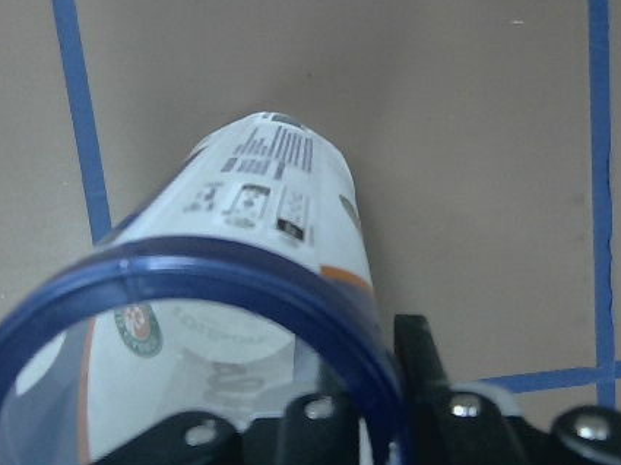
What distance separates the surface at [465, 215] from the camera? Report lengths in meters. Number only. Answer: 0.328
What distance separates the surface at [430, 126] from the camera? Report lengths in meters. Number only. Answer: 0.318
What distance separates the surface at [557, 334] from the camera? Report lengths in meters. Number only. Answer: 0.345
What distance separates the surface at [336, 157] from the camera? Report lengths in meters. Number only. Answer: 0.299
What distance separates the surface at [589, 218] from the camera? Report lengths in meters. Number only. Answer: 0.332
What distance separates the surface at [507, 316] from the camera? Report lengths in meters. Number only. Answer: 0.341
